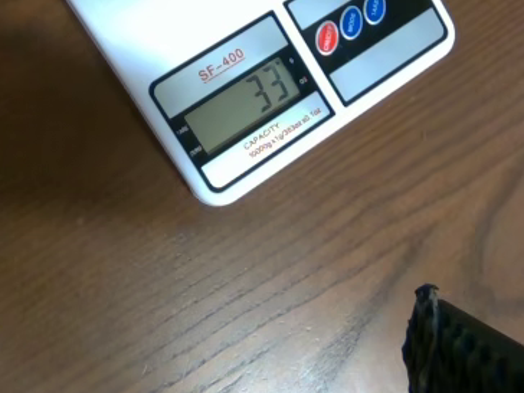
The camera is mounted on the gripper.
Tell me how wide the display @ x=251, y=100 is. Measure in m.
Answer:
0.020 m
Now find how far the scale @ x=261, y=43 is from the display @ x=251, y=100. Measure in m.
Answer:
0.026 m
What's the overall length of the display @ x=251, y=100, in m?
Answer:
0.051 m
